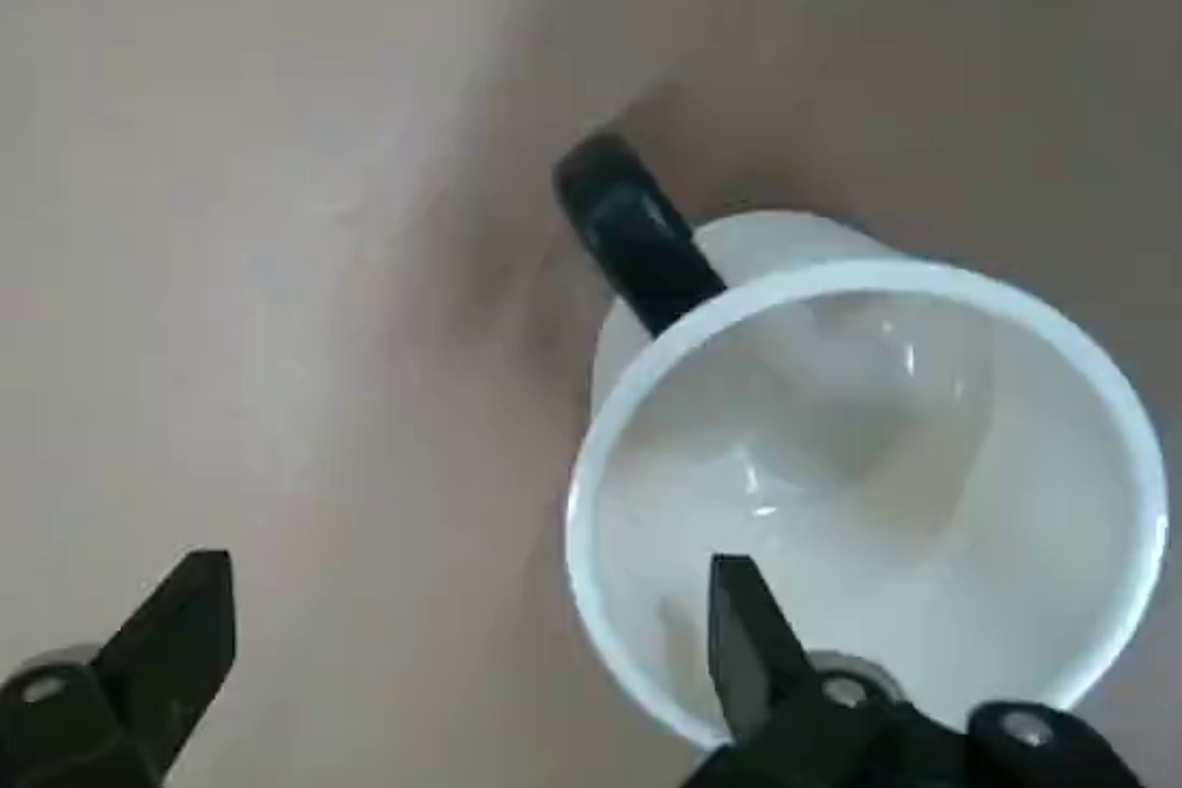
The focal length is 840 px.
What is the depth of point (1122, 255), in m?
0.206
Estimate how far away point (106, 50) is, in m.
0.215
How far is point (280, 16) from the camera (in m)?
0.209
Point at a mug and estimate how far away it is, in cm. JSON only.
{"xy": [853, 414], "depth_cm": 21.9}
